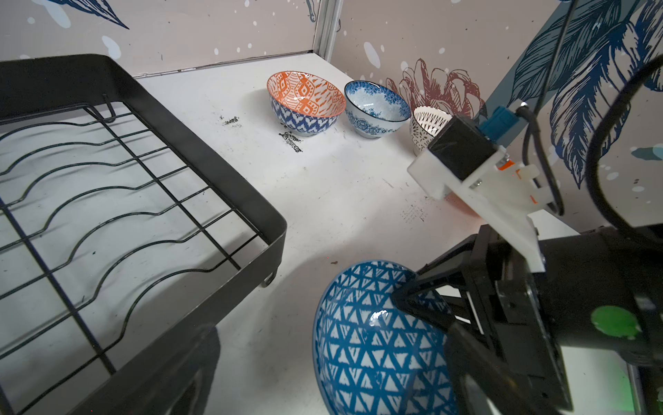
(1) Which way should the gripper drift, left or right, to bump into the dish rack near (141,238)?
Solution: left
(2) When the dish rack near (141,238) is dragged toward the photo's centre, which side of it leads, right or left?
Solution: right
